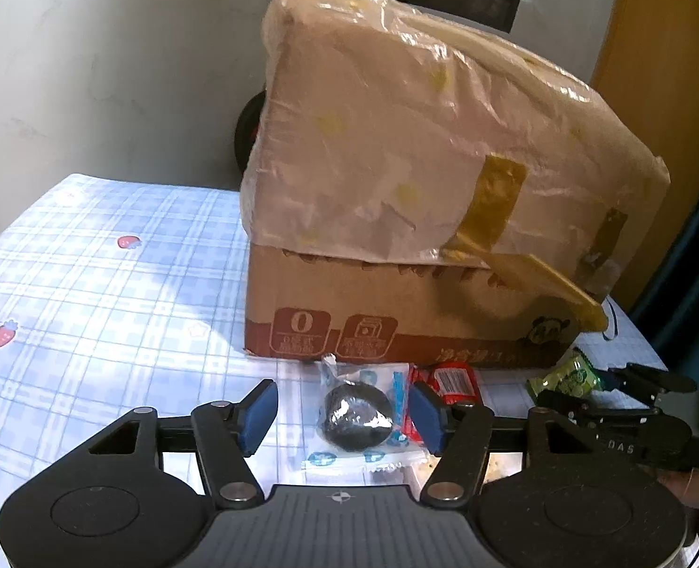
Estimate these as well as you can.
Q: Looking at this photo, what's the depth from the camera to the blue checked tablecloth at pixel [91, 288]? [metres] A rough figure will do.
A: 0.25
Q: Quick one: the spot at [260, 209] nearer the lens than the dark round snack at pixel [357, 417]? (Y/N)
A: Y
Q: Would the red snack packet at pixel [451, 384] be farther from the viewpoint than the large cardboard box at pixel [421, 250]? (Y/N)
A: Y
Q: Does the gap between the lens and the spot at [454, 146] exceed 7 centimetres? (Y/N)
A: Y
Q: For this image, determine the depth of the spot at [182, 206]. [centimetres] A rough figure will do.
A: 38
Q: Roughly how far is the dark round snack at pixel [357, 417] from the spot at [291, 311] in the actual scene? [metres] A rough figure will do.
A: 0.08
